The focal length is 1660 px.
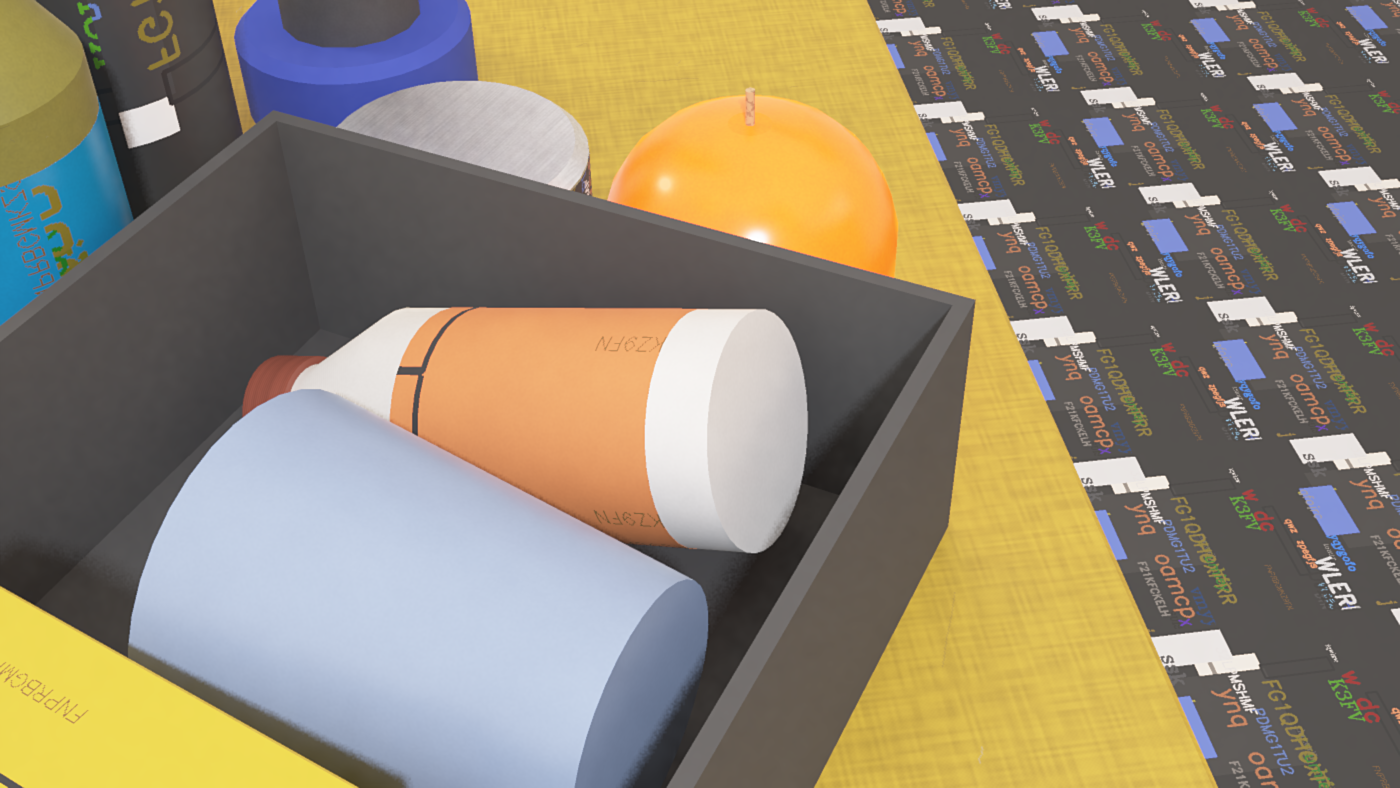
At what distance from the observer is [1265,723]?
1.546 metres

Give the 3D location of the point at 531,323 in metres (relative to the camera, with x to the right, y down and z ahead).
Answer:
(-0.040, -0.017, 0.390)

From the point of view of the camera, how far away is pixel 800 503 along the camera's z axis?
0.436 metres

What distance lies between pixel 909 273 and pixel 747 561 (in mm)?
135

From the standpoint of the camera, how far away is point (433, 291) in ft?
1.511

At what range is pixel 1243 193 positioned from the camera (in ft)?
7.213

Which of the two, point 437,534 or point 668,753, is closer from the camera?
point 437,534

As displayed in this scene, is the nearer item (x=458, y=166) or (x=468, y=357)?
(x=468, y=357)

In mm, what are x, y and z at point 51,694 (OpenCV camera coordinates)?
(-118, 54, 300)

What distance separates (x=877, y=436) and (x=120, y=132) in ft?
0.817

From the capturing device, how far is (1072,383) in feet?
6.279

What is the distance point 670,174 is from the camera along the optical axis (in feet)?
1.422

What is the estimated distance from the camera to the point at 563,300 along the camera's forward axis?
43.9 cm

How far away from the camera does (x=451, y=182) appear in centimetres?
43.1

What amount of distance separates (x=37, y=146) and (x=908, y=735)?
9.80 inches

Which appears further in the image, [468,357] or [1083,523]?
[1083,523]

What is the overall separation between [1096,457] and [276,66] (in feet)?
4.612
